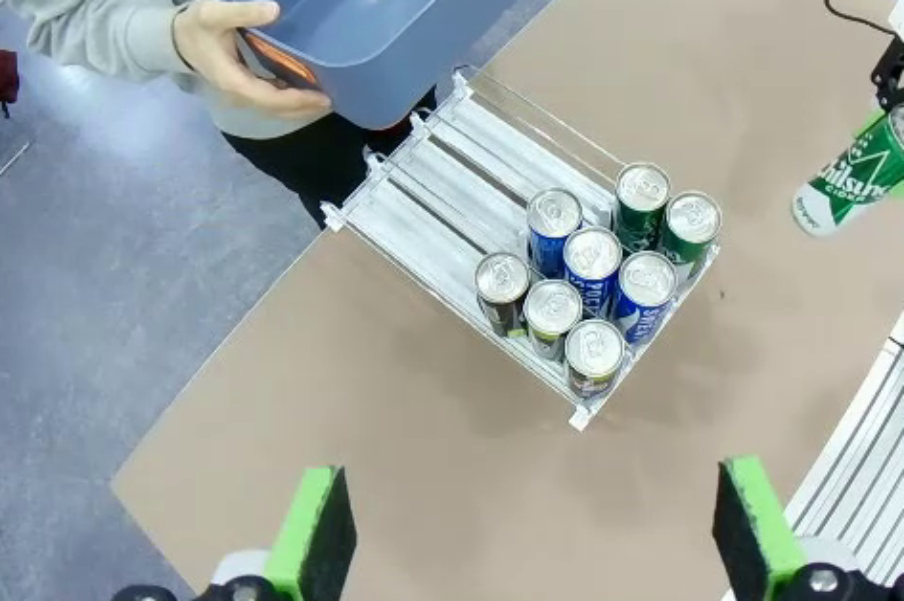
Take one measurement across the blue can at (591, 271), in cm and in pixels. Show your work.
Real size ≈ 4.5 cm
Edge pixels: (565, 271), (617, 271)
Apparent size = 617 - 565 = 52 px
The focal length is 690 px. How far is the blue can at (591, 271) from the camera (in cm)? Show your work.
Depth = focal length · real size / apparent size = 690 · 4.5 / 52 = 59.7 cm
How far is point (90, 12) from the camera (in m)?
0.539
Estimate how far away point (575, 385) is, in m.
0.663
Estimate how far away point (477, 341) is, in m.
0.727
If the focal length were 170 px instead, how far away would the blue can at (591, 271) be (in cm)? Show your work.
Depth = focal length · real size / apparent size = 170 · 4.5 / 52 = 14.7 cm
